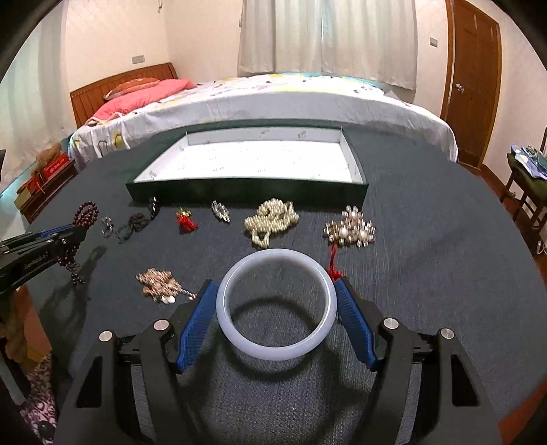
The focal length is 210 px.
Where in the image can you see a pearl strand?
[271, 219]

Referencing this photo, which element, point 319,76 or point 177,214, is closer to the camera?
point 177,214

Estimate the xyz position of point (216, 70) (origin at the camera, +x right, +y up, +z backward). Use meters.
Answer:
(-0.619, 1.659, -1.661)

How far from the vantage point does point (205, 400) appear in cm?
10.0

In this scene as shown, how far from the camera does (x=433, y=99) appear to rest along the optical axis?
1.318 m

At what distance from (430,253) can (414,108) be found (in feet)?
2.045

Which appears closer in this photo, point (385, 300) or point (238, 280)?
point (238, 280)

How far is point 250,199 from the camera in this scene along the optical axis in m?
0.243

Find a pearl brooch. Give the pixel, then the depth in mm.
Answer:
(351, 228), 193 mm

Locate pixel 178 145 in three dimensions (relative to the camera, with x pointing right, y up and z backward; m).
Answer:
(-0.201, 0.174, -0.377)

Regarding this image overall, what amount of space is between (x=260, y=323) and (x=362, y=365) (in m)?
0.081

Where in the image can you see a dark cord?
(135, 223)

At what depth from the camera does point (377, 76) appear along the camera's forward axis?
1325mm

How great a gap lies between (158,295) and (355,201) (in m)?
0.221

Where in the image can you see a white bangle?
[276, 356]

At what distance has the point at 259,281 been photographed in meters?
0.170

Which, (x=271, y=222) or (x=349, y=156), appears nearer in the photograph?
(x=271, y=222)

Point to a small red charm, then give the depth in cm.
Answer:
(186, 221), 21.4 cm

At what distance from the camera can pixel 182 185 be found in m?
0.241

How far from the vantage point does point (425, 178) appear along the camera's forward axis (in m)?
0.290

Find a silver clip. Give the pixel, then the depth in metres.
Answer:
(220, 211), 0.233 metres

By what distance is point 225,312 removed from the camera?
0.110 meters

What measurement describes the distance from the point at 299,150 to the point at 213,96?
57.2 centimetres
